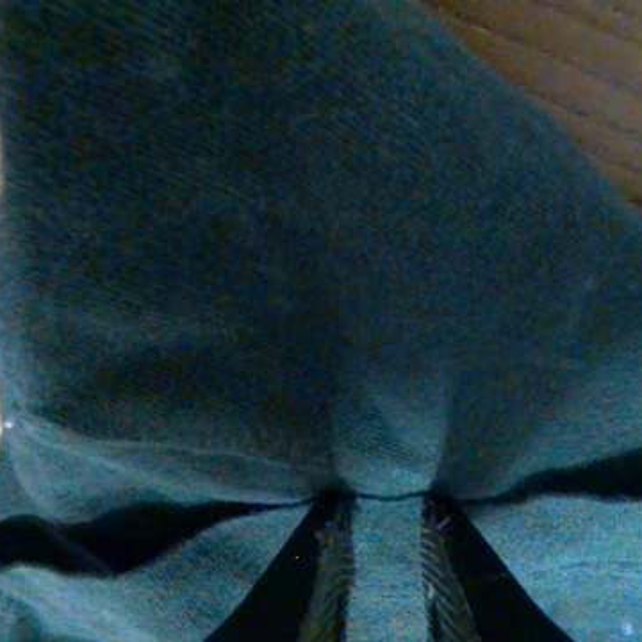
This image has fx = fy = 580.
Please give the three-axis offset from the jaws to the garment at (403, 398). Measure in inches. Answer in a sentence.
I'd say 0.2in right, 0.9in up and 0.2in forward.

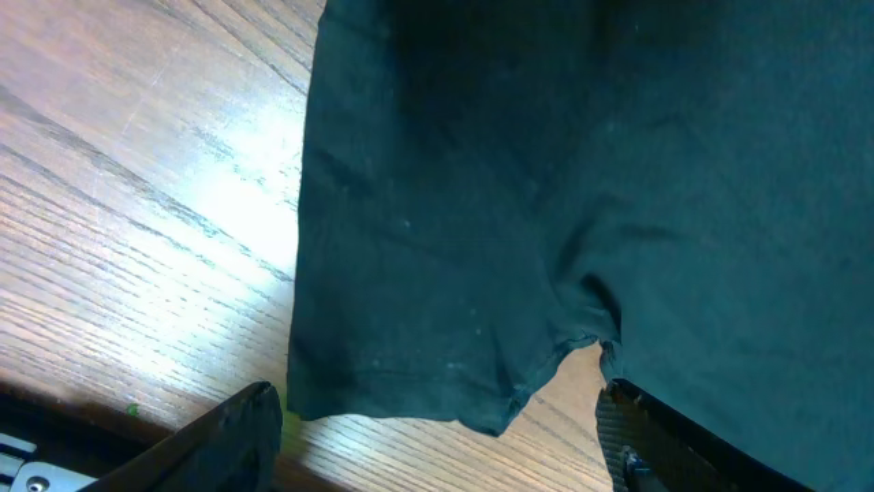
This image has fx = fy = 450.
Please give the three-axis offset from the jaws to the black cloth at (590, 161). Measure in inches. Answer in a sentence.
I'd say 2.6in right, 0.8in up and 4.8in forward.

